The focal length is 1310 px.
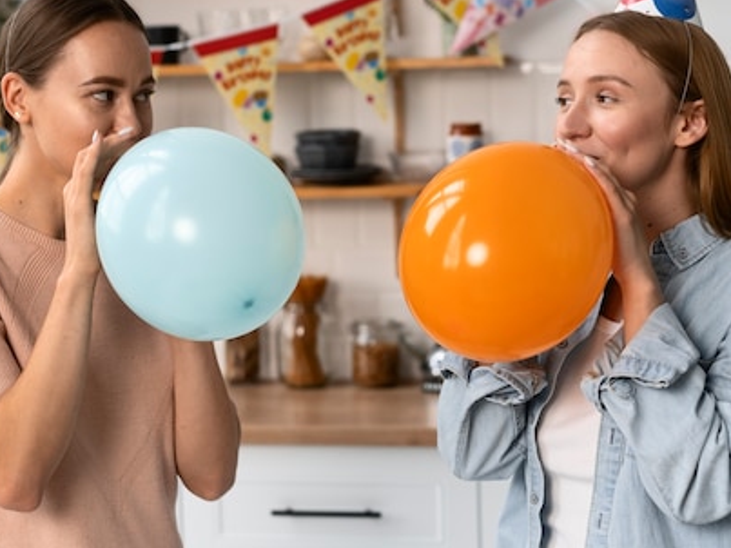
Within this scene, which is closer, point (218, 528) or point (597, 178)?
point (597, 178)

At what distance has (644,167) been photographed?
147cm

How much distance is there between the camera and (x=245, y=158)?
135 cm

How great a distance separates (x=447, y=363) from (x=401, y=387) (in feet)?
5.02

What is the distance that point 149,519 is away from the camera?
4.82ft

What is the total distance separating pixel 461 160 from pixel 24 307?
0.50 metres

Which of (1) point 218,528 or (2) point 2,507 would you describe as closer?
(2) point 2,507

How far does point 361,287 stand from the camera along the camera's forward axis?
322 cm

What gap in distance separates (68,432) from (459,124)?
1886 mm

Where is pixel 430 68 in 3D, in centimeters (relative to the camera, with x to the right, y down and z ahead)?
(15, -49, 311)

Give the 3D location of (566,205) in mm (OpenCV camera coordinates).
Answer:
(201, -68, 1309)

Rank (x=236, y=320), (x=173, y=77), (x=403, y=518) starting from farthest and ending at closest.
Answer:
(x=173, y=77) → (x=403, y=518) → (x=236, y=320)

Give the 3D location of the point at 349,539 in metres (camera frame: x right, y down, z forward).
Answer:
(-0.03, 0.53, 2.63)

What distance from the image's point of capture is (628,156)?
4.78ft

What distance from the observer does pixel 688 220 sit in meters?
1.50

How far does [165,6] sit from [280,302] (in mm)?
2024

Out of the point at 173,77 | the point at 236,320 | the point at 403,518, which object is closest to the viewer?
the point at 236,320

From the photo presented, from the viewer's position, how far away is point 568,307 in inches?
52.0

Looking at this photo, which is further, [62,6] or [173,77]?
[173,77]

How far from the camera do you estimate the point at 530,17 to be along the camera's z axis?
3.10 meters

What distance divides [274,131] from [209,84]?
0.20 metres

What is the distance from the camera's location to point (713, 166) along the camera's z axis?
4.85 feet

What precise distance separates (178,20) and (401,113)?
596mm
